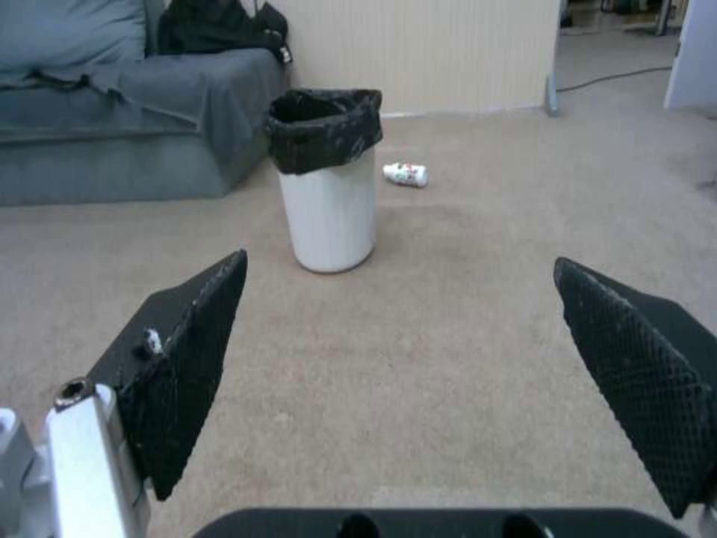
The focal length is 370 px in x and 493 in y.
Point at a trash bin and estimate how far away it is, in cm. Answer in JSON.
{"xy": [325, 133], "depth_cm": 67.2}
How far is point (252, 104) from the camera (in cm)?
123.5
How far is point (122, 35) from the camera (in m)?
1.443
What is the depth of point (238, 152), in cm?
118.8
